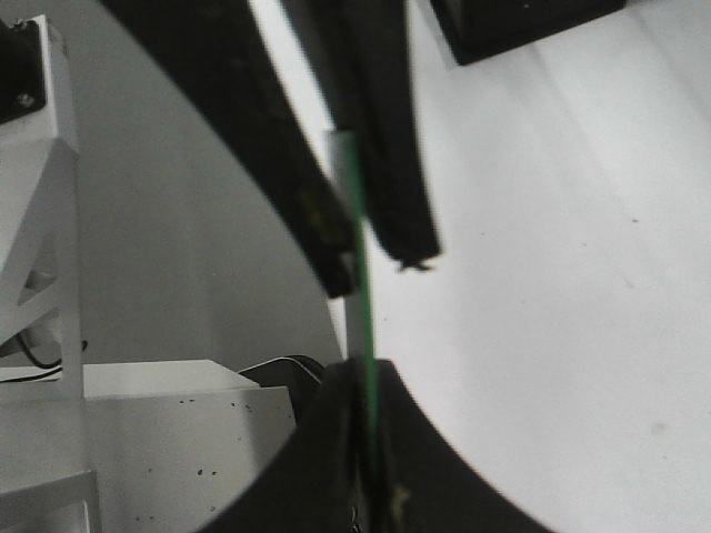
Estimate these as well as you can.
pixel (x=648, y=413) distance from viewpoint (cm) = 21.7
pixel (x=117, y=323) camera depth (cm) = 117.6
Euclidean distance pixel (x=572, y=321) to pixel (x=117, y=323) (cm) = 111.9
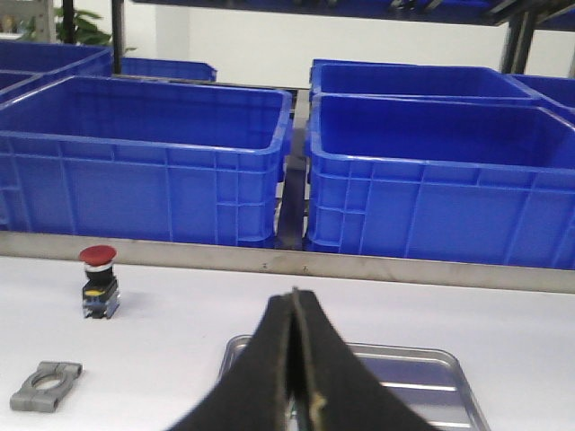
pixel (x=201, y=244) distance from viewpoint (cm) = 62.3
pixel (x=372, y=312) camera depth (cm) = 54.8
Euclidean distance pixel (x=372, y=312) to pixel (x=539, y=172) (cm) = 26.8
